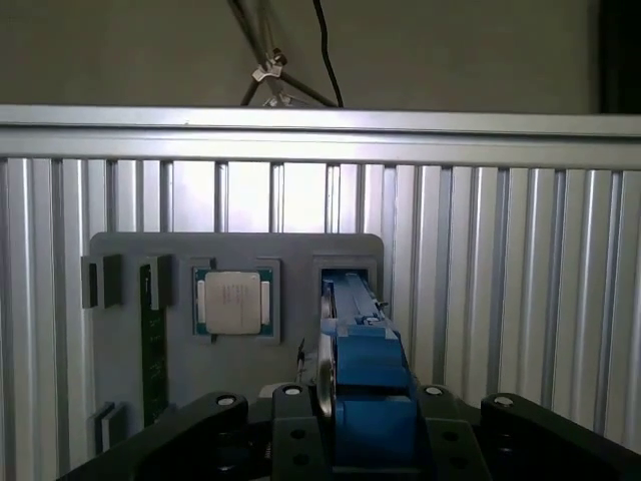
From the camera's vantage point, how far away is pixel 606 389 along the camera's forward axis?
0.284m

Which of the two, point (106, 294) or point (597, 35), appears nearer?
point (106, 294)

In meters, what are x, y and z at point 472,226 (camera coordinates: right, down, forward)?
(0.107, -0.011, 0.279)

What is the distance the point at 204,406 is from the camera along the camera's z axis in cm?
9.4

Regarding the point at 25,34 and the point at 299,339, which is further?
the point at 25,34

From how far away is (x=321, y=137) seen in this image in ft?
0.906

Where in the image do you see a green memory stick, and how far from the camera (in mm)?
[149, 341], 261 mm

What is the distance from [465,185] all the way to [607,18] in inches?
44.06

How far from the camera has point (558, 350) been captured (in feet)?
0.926

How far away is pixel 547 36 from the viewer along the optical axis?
3.479 feet

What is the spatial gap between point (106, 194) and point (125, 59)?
39.42 inches

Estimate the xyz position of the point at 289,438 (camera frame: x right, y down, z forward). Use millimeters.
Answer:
(-7, 40, 81)

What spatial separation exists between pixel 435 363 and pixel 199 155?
225 mm

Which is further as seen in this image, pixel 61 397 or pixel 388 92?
pixel 388 92

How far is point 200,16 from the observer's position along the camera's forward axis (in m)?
1.061

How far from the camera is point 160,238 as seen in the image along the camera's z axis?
0.896ft

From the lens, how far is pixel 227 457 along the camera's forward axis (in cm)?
9.4

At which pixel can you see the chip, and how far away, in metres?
(232, 301), 0.262 metres

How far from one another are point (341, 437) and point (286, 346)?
7.15 inches
